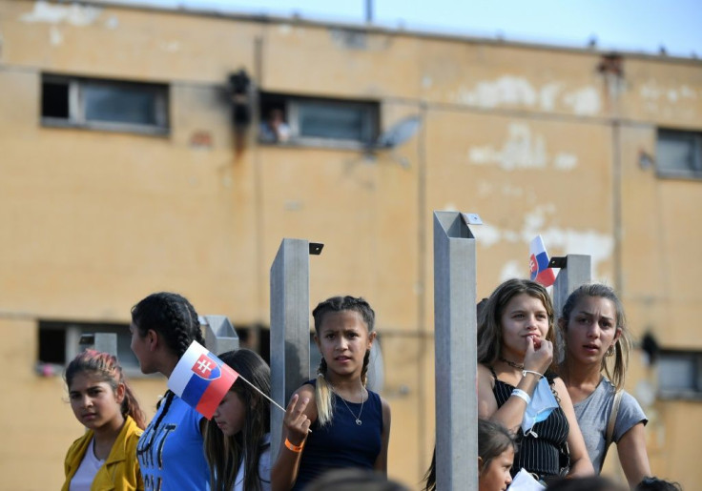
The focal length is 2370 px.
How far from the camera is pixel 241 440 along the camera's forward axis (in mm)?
9506

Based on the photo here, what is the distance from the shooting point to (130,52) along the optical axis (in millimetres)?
26597

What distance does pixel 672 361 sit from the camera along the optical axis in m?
30.3

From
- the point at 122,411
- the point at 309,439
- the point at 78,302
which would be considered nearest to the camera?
the point at 309,439

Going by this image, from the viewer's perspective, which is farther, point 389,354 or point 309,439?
point 389,354

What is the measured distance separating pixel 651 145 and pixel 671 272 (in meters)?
1.65

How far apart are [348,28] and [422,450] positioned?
16.8 feet

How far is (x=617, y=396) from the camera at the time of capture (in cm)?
972

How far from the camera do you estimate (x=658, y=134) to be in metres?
30.7

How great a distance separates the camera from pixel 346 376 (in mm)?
8948

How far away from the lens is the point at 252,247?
27208 millimetres

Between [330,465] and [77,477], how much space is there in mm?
2978

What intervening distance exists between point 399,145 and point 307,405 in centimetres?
1996

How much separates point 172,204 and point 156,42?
1859 millimetres

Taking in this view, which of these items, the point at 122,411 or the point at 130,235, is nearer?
the point at 122,411

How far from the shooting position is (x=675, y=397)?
29839 mm

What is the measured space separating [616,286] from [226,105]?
5.75 metres

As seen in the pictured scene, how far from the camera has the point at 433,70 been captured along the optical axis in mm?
28856

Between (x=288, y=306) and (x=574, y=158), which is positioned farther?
(x=574, y=158)

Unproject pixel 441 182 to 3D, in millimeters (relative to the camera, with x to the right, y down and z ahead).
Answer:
(1088, -760, 28563)

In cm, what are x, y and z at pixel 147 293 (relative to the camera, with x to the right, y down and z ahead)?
(-228, 53, 2648)

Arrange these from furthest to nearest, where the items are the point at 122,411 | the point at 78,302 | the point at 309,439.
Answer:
the point at 78,302 > the point at 122,411 > the point at 309,439

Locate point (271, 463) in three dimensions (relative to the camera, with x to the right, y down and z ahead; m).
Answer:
(-0.31, 0.86, 9.27)
